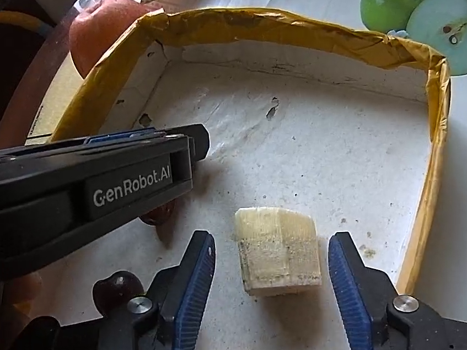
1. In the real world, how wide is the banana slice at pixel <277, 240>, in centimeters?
3.2 cm.
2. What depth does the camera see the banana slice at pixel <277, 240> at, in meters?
0.125 m.
